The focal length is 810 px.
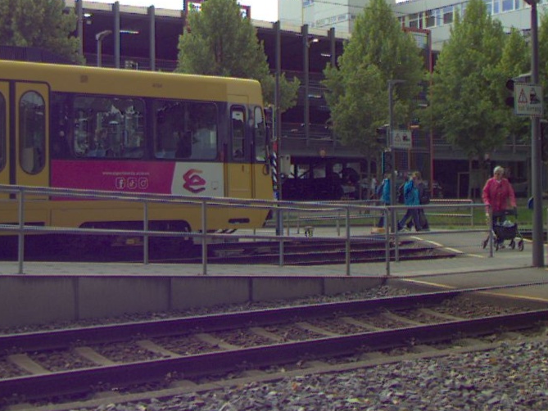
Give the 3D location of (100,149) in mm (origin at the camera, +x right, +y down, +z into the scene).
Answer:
(-3608, -1115, 16458)

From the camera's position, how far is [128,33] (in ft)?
177

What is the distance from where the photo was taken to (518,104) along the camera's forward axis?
13.6 m

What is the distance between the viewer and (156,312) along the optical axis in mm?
8981

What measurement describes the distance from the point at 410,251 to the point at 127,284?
27.1 feet

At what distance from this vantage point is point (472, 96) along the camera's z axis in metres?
43.1

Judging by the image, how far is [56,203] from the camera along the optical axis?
1407 centimetres

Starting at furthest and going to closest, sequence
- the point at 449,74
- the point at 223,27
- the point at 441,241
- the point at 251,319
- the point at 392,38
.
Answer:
the point at 449,74, the point at 392,38, the point at 223,27, the point at 441,241, the point at 251,319

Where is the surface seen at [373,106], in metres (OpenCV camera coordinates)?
(4.29, -4.30, 37.42)

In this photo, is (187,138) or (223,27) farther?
(223,27)

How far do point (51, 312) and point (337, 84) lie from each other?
39255mm

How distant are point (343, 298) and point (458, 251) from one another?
702cm

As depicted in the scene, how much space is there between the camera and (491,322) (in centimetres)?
879

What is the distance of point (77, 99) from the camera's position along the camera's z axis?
665 inches

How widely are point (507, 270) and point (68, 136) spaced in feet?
24.5

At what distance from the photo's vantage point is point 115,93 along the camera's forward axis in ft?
48.7

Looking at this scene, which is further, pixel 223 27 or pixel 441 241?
pixel 223 27

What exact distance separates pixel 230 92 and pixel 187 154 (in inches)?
64.4

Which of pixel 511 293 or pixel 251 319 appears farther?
pixel 511 293

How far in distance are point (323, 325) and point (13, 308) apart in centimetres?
325

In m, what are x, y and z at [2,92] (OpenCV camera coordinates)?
(-4.71, -1.87, 13.41)

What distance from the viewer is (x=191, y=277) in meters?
9.50

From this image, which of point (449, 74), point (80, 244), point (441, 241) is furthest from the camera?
point (449, 74)
